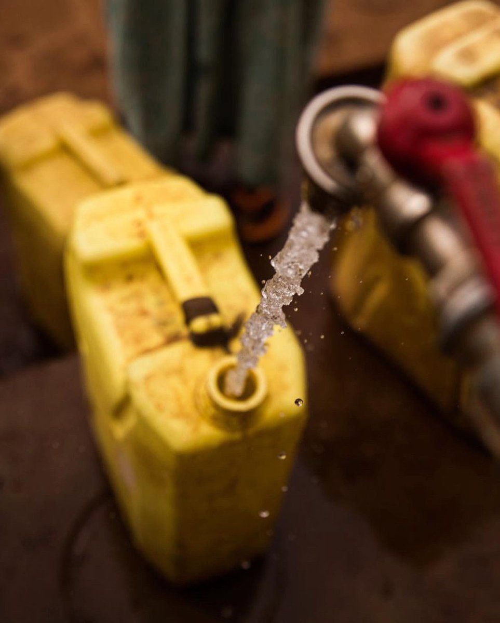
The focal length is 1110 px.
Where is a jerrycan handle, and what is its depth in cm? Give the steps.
Pixel: (187, 283)
Edges: (156, 220), (216, 344)
Apparent size = sqrt((216 - 156)^2 + (344 - 220)^2) = 138 px
Real size ≈ 13.5 cm
Depth = focal length * real size / apparent size = 1110 * 13.5 / 138 = 108.6 cm
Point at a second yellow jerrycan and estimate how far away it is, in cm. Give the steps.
Pixel: (177, 376)
Edges: (137, 186), (224, 569)
Apparent size = sqrt((224 - 137)^2 + (569 - 186)^2) = 393 px
Real size ≈ 38.7 cm
Depth = focal length * real size / apparent size = 1110 * 38.7 / 393 = 109.3 cm
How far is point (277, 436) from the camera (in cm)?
103.4
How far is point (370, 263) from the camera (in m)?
1.41
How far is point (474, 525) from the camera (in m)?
1.30
